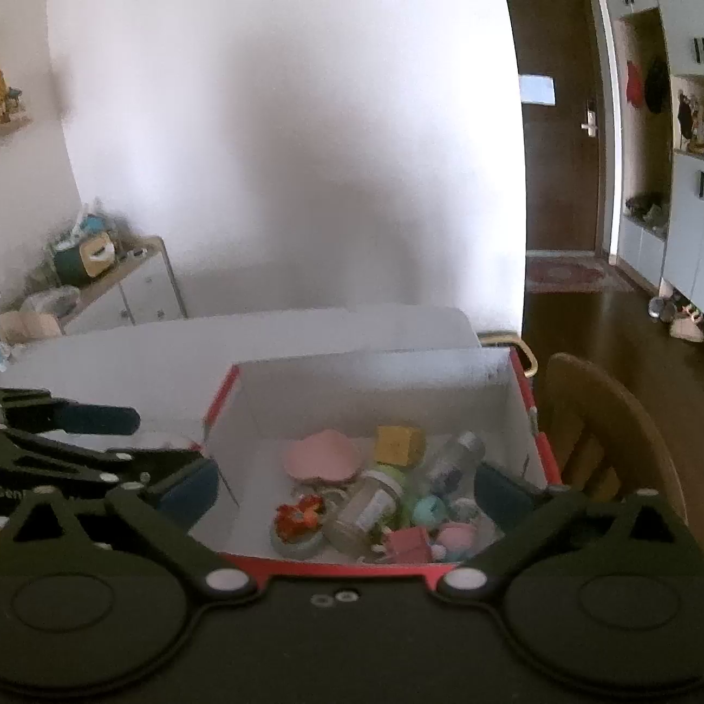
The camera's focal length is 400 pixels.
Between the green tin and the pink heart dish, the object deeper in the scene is the pink heart dish.
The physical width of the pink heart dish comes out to 78 millimeters.
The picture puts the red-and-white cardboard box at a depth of 374 millimeters.
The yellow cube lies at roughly 329 millimeters from the camera.
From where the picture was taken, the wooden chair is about 381 millimeters away.
